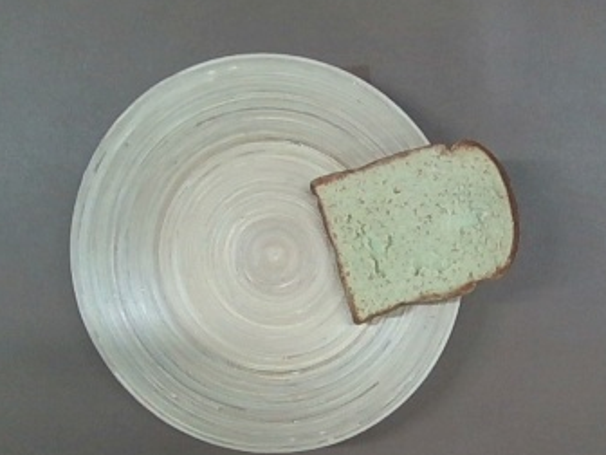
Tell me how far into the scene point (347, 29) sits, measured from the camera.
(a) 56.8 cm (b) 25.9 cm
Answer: a
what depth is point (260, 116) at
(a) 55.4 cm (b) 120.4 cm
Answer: a
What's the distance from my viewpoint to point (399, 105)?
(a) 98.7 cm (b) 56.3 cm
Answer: b
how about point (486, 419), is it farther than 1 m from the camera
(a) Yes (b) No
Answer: b
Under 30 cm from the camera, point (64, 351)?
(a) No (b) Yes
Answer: a
